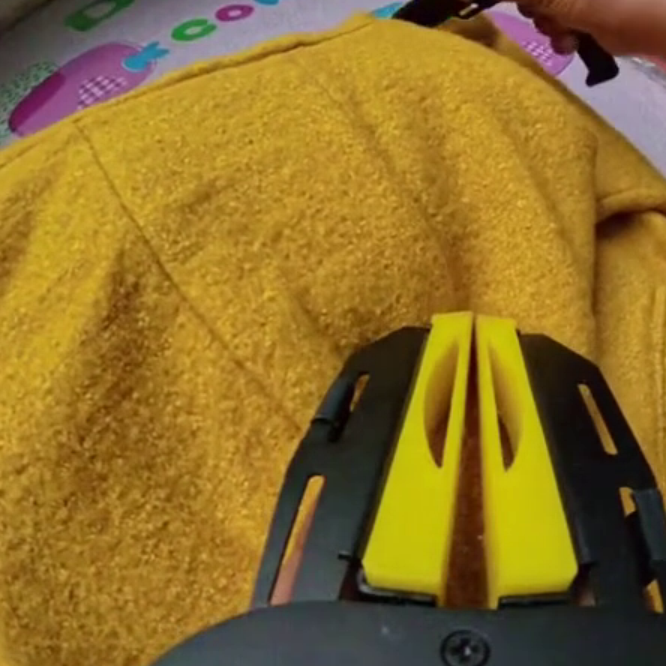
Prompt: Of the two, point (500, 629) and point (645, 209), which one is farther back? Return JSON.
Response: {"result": "point (645, 209)"}

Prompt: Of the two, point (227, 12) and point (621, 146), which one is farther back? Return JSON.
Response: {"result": "point (227, 12)"}

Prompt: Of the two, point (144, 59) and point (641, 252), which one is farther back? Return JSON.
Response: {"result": "point (144, 59)"}

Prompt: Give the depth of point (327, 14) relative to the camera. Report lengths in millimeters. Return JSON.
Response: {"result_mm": 394}

